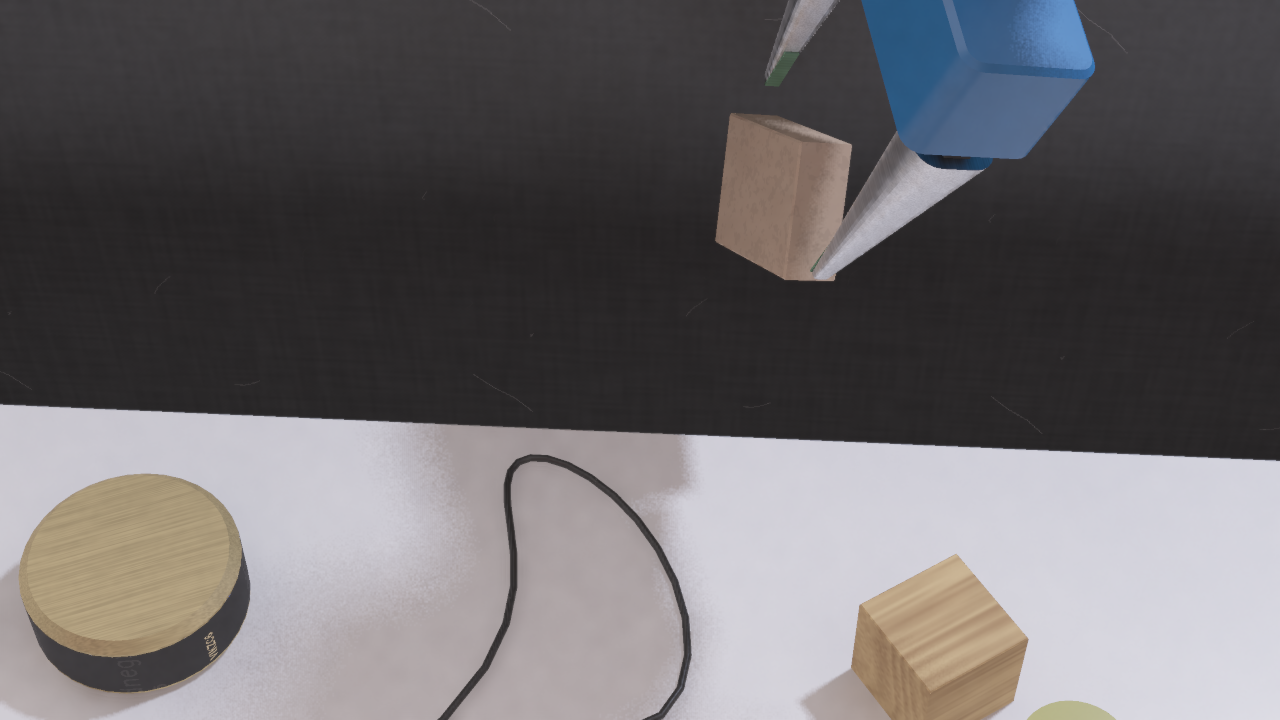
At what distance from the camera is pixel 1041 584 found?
0.897 metres

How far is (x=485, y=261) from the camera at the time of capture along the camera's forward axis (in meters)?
1.039

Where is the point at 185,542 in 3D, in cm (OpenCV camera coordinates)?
(-17.5, 7.0, 86.7)

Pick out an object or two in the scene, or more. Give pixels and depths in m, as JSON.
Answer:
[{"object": "box", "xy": [781, 193], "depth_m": 0.859}]

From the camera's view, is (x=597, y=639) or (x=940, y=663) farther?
(x=597, y=639)

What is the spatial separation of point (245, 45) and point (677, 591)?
292 mm

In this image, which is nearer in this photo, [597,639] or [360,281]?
[597,639]

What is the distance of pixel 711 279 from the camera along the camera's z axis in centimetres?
104.0

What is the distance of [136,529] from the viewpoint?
34.29 inches

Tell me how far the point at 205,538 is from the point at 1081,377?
43.9cm

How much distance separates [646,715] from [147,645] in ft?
0.622

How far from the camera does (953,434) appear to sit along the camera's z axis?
1119mm

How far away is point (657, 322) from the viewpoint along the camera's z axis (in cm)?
106.6

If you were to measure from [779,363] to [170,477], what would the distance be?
0.322 metres

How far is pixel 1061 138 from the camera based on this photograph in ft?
3.145

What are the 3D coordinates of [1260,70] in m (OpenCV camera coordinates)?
(0.255, -0.119, 0.923)

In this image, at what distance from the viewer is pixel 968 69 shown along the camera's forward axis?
2.315 feet

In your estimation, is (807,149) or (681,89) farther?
(681,89)
